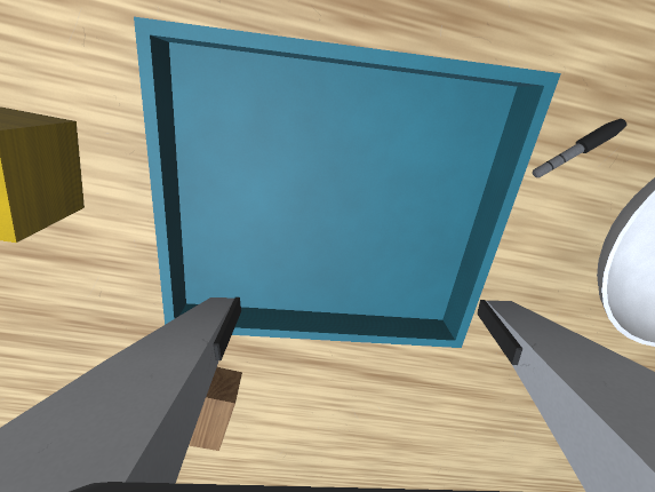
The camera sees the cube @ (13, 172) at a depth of one hundred forty-four millimetres.
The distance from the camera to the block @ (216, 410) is two hundred forty-three millimetres.
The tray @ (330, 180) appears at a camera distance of two hundred millimetres.
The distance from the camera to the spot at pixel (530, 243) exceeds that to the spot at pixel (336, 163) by thirty-six millimetres.
